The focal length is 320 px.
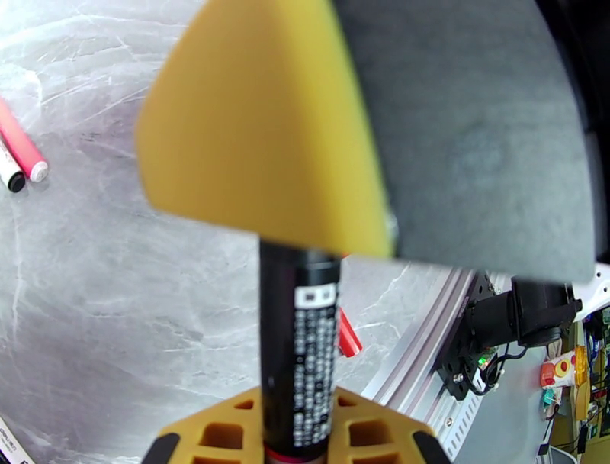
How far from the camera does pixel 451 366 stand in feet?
0.956

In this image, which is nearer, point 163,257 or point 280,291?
point 280,291

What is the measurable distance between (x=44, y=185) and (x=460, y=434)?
0.453 metres

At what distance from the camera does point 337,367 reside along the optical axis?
0.229 m

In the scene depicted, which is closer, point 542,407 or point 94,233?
point 94,233

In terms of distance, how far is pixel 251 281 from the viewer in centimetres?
21.7

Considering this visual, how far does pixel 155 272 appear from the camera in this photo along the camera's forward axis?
0.601 ft

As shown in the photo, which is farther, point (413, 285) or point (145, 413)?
point (413, 285)

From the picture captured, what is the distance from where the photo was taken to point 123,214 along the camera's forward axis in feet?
0.600

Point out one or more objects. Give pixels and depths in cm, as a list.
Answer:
- black pen (299,344): 5.2 cm

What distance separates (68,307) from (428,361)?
1.026ft

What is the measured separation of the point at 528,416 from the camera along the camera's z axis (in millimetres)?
398

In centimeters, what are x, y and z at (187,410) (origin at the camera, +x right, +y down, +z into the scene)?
(-6.6, 10.0, 16.2)

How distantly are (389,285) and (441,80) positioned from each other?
0.284 meters

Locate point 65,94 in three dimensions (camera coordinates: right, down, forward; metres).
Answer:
(-0.185, -0.116, 0.177)

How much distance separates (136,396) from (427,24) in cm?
19.7

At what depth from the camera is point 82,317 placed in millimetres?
148

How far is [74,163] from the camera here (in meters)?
0.171
